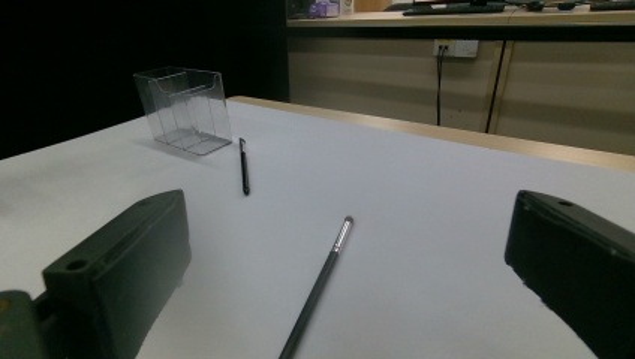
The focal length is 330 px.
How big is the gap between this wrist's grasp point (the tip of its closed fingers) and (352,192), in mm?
232

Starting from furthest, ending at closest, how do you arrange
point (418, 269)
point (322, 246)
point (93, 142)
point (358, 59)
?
point (358, 59), point (93, 142), point (322, 246), point (418, 269)

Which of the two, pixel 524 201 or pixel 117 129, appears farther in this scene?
pixel 117 129

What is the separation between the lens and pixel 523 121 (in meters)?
1.36

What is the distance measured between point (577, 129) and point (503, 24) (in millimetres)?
626

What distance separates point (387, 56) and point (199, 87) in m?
1.29

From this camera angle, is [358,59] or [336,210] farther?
[358,59]

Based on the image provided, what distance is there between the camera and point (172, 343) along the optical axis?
0.20 metres

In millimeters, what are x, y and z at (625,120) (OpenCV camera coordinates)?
(1130, -215, 1185)

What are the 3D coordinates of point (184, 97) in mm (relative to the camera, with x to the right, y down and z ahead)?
(-163, -101, 402)

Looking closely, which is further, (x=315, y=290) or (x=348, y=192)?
(x=348, y=192)

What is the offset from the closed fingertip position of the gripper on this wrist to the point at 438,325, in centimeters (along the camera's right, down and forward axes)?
(6.6, 8.4, 8.9)

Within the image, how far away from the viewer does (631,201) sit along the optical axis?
0.30m

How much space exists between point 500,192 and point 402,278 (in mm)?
162

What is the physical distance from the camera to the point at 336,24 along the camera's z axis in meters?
1.26

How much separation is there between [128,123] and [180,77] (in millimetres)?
204

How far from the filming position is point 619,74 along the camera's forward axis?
3.739ft

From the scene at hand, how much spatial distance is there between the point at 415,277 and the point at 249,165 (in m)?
0.26

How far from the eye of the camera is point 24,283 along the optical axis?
25.7 cm

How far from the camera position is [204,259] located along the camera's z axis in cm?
26.8

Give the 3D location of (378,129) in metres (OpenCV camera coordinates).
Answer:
(0.092, -0.075, 0.490)

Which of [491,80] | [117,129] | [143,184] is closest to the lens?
[143,184]

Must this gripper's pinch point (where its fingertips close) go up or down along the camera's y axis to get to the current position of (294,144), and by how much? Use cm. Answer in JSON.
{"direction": "up", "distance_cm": 5.6}

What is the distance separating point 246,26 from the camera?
47.64 inches

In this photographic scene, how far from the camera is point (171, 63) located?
97.1 centimetres

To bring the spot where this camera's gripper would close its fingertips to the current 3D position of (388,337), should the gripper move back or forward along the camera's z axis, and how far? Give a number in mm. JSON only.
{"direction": "forward", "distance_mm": 84}
